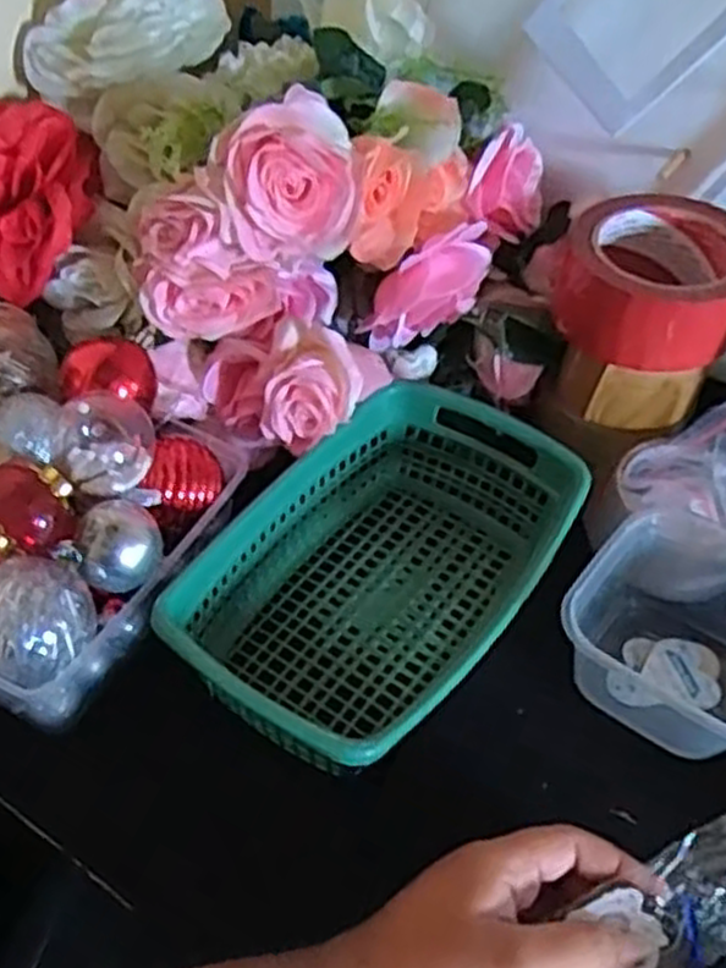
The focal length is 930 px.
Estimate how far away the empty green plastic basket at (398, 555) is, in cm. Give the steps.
Edges: (235, 715), (528, 425)
True size: about 23.4 cm
Size in the image = sqrt((528 - 235)^2 + (715 - 425)^2) = 412 px
Depth = focal length * true size / size in the image = 930 * 23.4 / 412 = 52.8 cm
